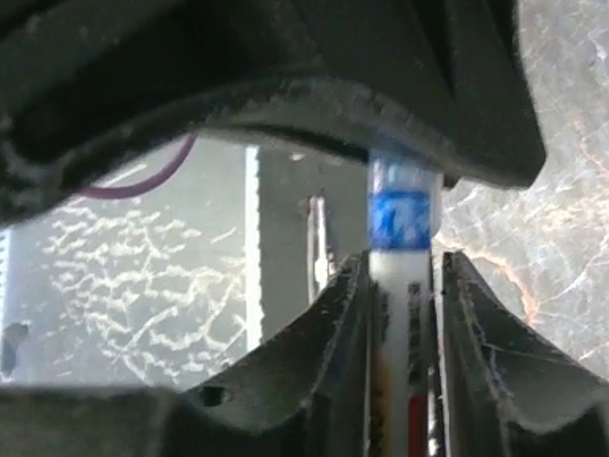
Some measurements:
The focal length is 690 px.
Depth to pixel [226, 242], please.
43.3 cm

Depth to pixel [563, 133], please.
27.7 cm

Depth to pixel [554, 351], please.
8.9 cm

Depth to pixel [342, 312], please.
10.6 cm

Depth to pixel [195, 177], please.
46.9 cm

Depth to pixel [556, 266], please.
27.4 cm

